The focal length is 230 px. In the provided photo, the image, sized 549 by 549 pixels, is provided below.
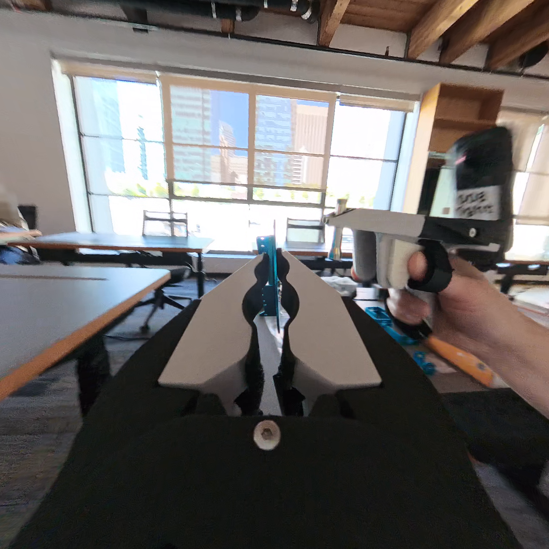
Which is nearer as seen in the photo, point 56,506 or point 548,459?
point 56,506

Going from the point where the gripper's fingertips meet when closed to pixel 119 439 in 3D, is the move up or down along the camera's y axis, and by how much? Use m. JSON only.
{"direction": "down", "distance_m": 0.052}

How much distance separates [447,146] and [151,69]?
427.9cm

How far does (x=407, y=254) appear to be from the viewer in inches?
6.87

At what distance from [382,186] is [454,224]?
14.409ft

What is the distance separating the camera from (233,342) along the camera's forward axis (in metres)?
0.08

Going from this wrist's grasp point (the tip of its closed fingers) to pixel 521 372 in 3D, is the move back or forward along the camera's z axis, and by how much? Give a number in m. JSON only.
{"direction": "forward", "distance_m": 0.034}

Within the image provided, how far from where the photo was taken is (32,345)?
0.40m

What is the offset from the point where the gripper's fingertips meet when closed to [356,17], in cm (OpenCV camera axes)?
(103.4, -320.5, 273.4)

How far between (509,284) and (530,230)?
3.22m

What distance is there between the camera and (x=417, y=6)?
8.893 ft

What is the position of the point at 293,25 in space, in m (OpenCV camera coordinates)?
(0.239, -3.174, 2.934)

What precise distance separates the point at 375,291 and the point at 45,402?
1743mm

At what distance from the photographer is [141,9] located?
2.64 meters

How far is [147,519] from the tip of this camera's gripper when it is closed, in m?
0.13

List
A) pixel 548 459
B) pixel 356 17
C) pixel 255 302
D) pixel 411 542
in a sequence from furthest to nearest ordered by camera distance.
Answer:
pixel 356 17 > pixel 548 459 > pixel 255 302 > pixel 411 542

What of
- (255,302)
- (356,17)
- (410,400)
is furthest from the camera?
(356,17)

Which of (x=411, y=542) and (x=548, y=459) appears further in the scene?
(x=548, y=459)

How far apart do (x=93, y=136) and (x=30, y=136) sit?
0.68 meters

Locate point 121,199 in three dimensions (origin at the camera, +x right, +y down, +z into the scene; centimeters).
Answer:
(-237.6, -116.5, 358.8)

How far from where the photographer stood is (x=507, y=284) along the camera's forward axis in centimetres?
231.0

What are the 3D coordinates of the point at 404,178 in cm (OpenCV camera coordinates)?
(206.4, -151.6, 365.0)

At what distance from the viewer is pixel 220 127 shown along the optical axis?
11.247 feet

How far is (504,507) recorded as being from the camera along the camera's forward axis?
85.5 cm

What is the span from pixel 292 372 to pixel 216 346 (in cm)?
2.6

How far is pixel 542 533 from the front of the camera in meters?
0.79

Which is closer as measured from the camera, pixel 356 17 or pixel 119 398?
pixel 119 398
